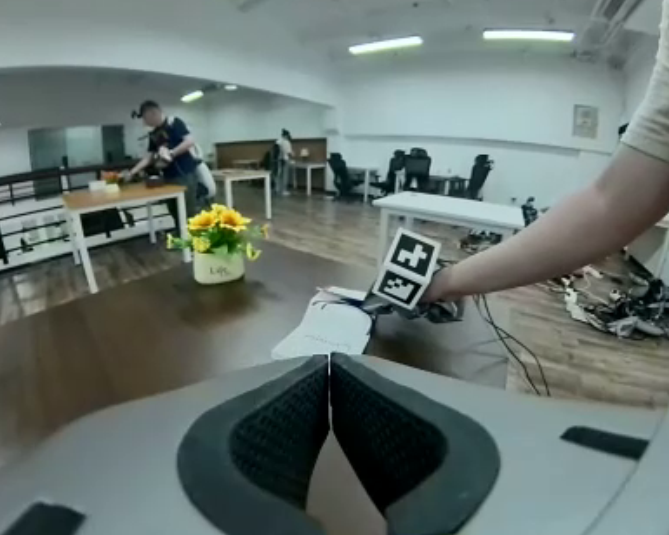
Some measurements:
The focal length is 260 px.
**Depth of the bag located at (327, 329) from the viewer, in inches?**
About 18.4 in.

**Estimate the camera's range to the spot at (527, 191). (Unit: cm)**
About 420.3 cm.

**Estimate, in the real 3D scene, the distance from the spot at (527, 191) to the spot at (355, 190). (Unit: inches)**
About 143.4 in.

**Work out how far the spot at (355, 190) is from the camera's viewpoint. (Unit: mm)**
About 5972 mm.

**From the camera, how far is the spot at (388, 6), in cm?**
About 286.8 cm.

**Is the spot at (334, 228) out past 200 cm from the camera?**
Yes.

